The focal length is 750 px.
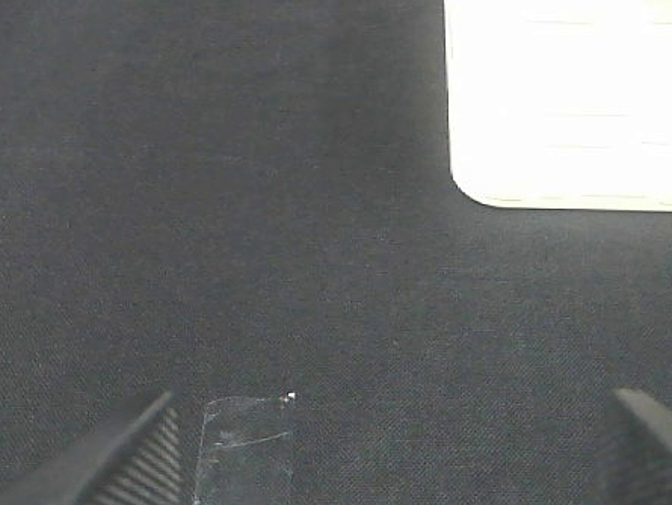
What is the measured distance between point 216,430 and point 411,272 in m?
0.130

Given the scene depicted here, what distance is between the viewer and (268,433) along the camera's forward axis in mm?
354

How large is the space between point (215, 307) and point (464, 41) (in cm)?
18.4

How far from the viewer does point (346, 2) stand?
0.579 m

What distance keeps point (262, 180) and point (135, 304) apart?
0.107 metres

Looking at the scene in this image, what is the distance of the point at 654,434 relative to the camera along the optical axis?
3.84 inches

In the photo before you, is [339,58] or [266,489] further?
[339,58]

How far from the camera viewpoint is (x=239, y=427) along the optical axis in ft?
1.169

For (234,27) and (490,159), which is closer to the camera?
(490,159)

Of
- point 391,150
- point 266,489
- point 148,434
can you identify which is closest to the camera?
point 148,434

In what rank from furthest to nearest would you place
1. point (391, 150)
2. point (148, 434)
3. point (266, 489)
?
1. point (391, 150)
2. point (266, 489)
3. point (148, 434)

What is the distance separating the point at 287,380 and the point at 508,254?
0.459 ft

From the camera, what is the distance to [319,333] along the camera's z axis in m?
0.387

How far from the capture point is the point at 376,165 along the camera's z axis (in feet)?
1.516

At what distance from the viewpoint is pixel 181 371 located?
376 mm

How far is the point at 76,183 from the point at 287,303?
0.157 metres

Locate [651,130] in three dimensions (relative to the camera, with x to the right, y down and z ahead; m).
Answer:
(0.153, -0.059, 0.359)

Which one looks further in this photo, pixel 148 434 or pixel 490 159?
pixel 490 159

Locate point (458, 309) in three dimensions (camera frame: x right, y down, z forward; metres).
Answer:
(0.064, 0.030, 0.392)

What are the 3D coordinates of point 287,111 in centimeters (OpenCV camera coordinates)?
(-3.1, -9.2, 49.8)

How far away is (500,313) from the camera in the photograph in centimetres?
38.9

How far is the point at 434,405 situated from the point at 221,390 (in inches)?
4.04

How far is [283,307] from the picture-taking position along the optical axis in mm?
398
